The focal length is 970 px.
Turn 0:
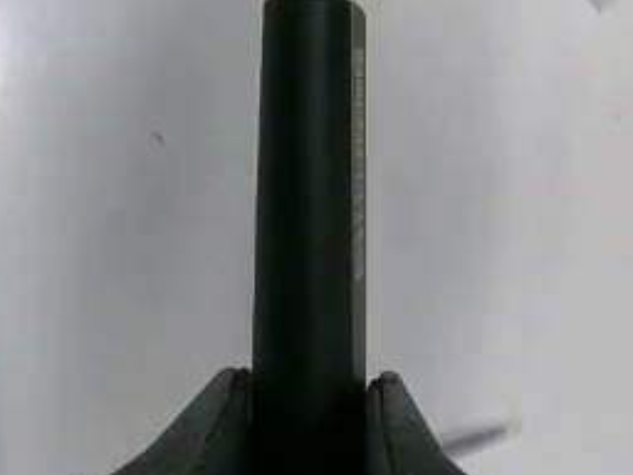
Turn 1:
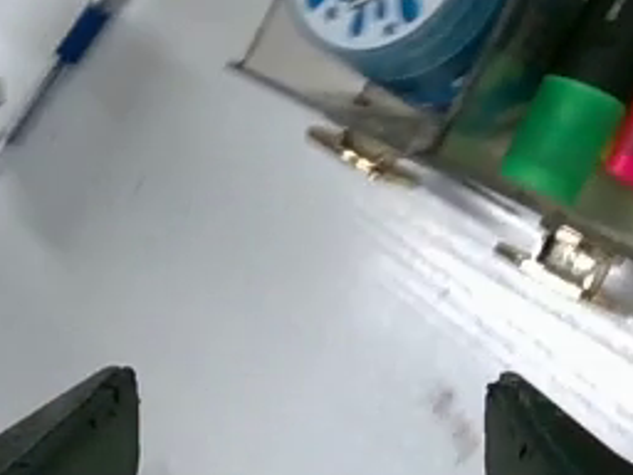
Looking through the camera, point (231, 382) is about 362 millimetres away.
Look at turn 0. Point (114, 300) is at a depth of 311 millimetres.
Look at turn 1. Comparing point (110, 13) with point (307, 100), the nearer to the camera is point (307, 100).
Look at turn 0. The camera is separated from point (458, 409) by 381 millimetres.
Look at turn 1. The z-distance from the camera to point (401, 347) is 326 millimetres.
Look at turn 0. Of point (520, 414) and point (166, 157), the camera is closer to point (166, 157).
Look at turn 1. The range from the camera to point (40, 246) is 438 millimetres.
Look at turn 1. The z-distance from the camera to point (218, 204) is 384 millimetres.
